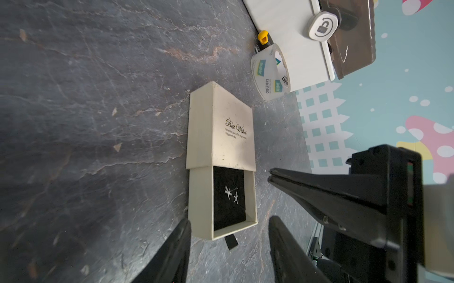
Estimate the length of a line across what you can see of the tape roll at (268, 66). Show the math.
Real size ≈ 9.6 cm
Edge pixels: (262, 50), (278, 96)
Apparent size = √((278 − 262)² + (96 − 50)²) = 49 px
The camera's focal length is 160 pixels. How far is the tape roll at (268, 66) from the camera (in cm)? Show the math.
Distance = focal length × real size / apparent size = 160 × 9.6 / 49 = 31.3 cm
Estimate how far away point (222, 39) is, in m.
0.259
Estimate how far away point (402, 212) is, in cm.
11.0
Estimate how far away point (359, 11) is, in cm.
32.9
